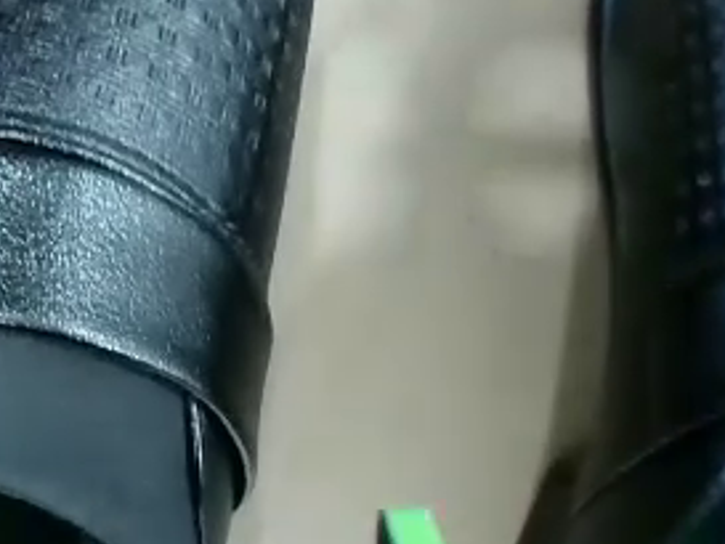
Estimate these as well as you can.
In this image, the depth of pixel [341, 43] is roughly 186 mm.
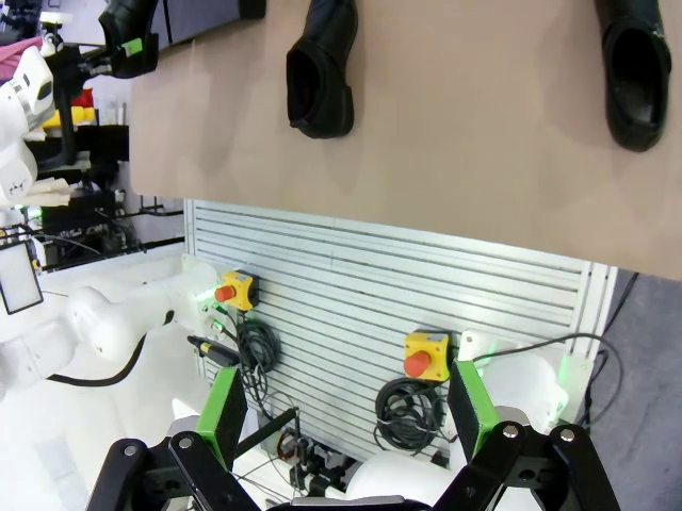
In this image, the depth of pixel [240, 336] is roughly 976 mm.
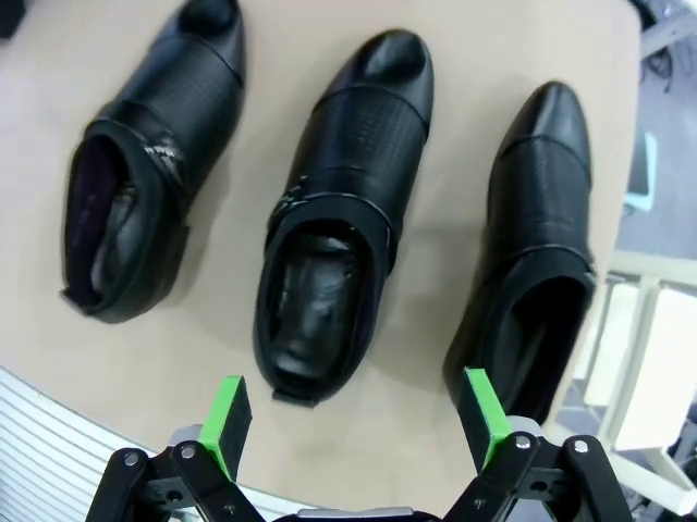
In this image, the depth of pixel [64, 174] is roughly 291 mm.
